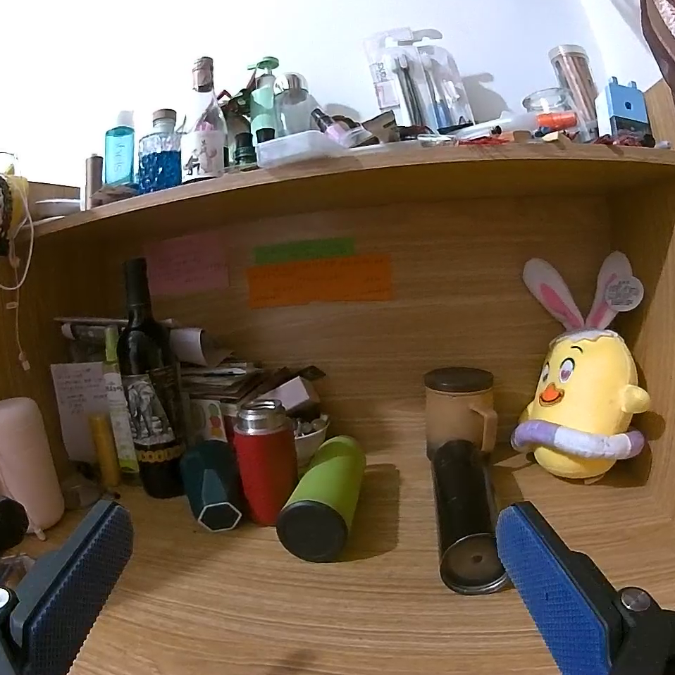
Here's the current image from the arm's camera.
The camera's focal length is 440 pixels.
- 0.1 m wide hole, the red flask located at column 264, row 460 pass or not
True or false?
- true
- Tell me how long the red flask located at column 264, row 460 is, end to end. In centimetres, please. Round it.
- roughly 13 cm
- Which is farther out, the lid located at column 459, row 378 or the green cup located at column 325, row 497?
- the lid
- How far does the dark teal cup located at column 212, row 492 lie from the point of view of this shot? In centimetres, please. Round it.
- roughly 43 cm
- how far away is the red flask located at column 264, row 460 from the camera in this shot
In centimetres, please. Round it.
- roughly 42 cm
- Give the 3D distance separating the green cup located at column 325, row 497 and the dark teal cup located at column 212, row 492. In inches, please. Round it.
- roughly 5 in
